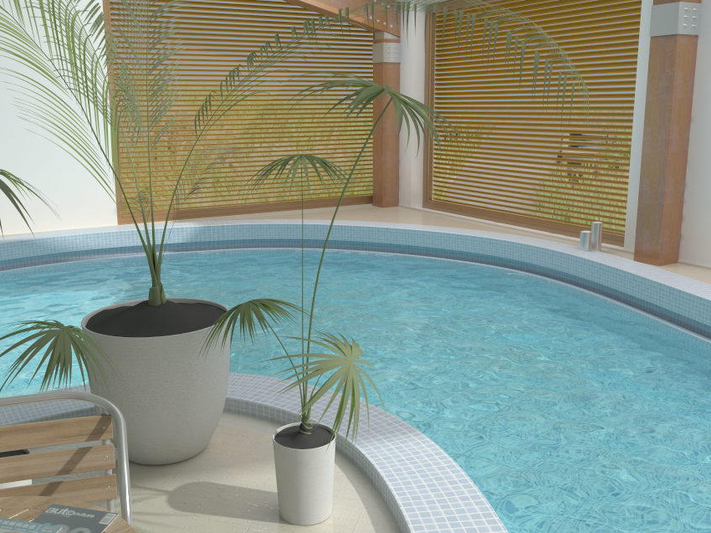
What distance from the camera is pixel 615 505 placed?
3.51m

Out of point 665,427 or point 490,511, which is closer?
point 490,511

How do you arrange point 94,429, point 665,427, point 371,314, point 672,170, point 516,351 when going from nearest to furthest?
1. point 94,429
2. point 665,427
3. point 516,351
4. point 371,314
5. point 672,170

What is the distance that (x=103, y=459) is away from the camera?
222cm

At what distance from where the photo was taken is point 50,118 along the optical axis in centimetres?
915

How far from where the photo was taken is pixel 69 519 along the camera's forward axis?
157cm

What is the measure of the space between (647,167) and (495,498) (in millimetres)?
4851

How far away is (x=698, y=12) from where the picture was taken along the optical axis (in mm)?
6984

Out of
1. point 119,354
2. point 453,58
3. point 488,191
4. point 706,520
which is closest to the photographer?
point 119,354

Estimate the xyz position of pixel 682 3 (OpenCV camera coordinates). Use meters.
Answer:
(2.99, -2.41, 6.85)

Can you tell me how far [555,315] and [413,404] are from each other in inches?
95.7

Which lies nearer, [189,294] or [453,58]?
[189,294]

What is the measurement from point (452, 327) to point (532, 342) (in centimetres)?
70

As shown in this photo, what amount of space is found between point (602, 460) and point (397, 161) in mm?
8078

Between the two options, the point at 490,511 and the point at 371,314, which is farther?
the point at 371,314

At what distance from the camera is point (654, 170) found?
23.9 ft

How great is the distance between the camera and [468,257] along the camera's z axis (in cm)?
888

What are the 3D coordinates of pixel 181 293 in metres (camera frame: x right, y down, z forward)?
(-1.75, 0.27, 7.40)

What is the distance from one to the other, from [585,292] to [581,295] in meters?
0.15

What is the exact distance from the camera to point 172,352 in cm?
310

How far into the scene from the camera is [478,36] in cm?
1037

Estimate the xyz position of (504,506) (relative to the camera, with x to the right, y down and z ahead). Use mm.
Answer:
(696, 1120, 3493)

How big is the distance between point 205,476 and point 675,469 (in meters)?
2.38
